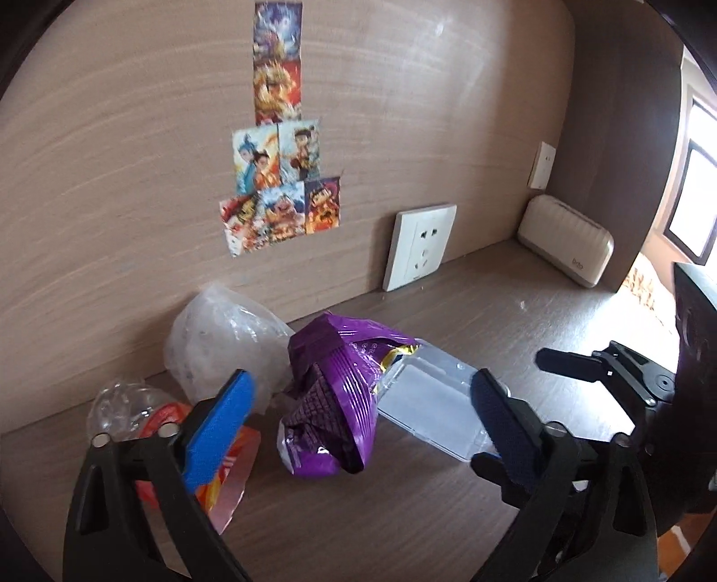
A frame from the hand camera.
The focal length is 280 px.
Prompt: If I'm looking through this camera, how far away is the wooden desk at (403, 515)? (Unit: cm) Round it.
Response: 12

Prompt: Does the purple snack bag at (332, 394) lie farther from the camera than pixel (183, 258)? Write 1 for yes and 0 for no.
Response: 0

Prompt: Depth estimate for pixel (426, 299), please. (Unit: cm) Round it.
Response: 28

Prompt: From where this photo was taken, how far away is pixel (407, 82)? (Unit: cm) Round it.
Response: 15

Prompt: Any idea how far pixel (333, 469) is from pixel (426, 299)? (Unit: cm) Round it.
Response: 20

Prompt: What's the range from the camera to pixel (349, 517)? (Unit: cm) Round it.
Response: 12

